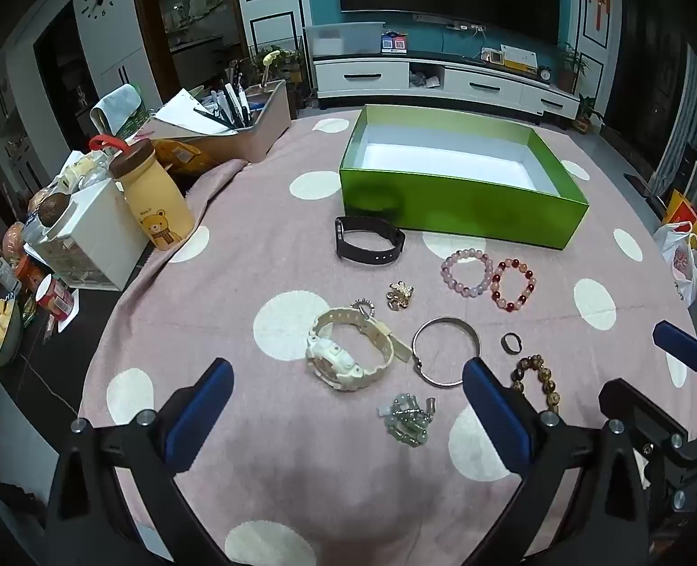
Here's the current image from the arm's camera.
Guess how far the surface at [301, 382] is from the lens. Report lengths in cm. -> Somewhere near 20.8 centimeters.
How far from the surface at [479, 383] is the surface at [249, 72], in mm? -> Looks like 2068 millimeters.
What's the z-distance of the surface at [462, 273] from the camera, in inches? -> 10.2 inches from the camera.
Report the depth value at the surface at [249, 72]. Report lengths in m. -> Somewhere near 1.383 meters.
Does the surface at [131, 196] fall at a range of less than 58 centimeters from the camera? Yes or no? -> yes
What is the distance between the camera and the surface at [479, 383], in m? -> That's 0.090 meters.
